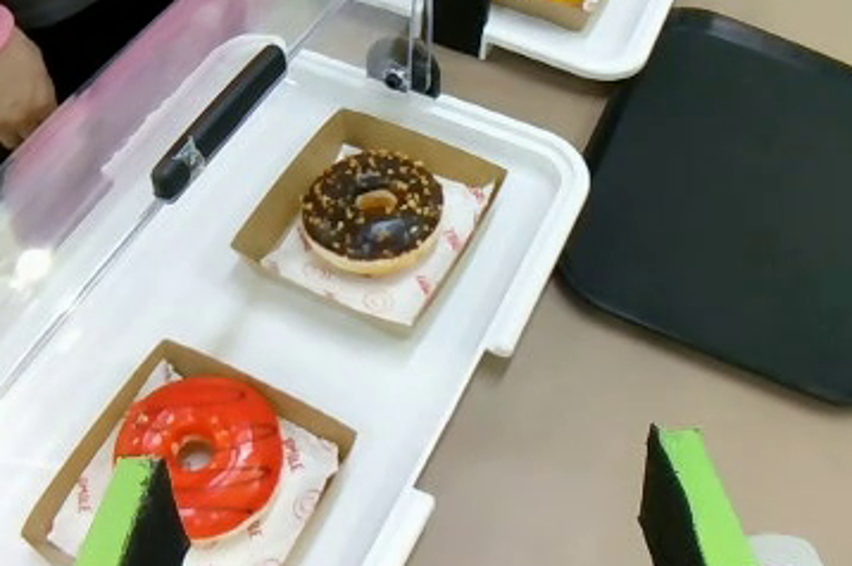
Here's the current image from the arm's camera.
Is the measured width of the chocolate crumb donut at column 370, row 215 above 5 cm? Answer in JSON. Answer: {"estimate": true}
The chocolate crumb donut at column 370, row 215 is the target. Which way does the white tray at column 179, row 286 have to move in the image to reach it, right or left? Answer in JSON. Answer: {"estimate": "right"}
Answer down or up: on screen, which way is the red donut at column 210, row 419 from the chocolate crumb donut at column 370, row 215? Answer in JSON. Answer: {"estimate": "down"}
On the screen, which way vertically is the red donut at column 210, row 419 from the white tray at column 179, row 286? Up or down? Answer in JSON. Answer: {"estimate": "down"}
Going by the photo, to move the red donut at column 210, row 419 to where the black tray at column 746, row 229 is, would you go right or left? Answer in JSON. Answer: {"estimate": "right"}
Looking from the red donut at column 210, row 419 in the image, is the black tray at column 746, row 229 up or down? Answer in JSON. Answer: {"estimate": "up"}
